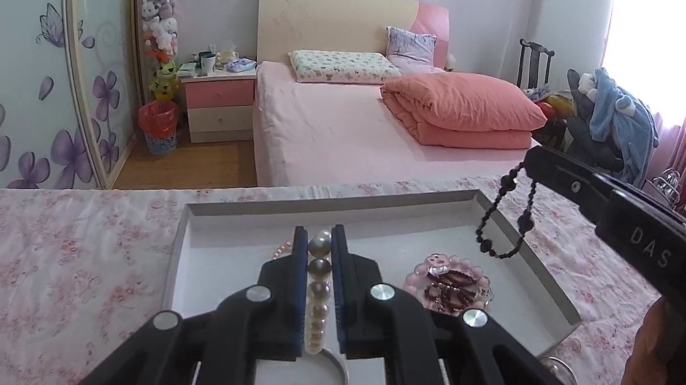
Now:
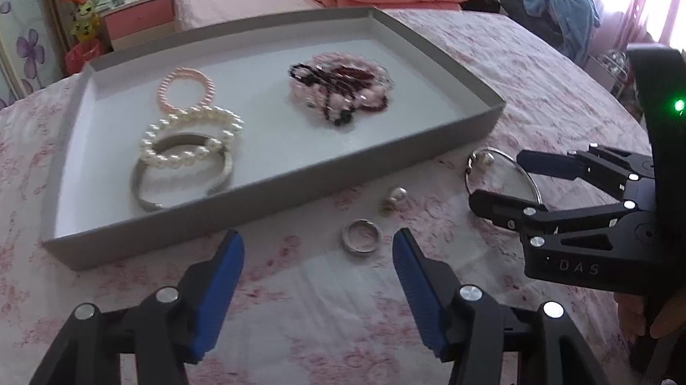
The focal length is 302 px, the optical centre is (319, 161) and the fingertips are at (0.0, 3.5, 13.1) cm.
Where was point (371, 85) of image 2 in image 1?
[474, 298]
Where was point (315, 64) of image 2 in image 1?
[427, 267]
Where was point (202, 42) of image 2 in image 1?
[310, 213]
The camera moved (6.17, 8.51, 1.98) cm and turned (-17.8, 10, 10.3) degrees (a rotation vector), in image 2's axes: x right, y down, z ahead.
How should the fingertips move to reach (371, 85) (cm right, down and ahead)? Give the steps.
Match in image 1: (474, 298)
Lens distortion: too large to triangulate
Depth by eye ≈ 23.9 cm
Right of the camera ≈ 4.2 cm
Down from the camera ≈ -6.2 cm
Offset = (right, down, depth) − fingertips = (4.2, -6.2, 23.9) − (0.0, 3.5, 13.1) = (4.2, -9.7, 10.8) cm
Between the fingers? no
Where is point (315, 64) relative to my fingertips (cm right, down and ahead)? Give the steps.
Match in image 1: (427, 267)
Lens distortion: too large to triangulate
Depth by eye ≈ 25.3 cm
Right of the camera ≈ -0.3 cm
Down from the camera ≈ -8.5 cm
Offset = (right, down, depth) − fingertips = (-0.3, -8.5, 25.3) − (0.0, 3.5, 13.1) = (-0.3, -12.0, 12.2) cm
Between the fingers? no
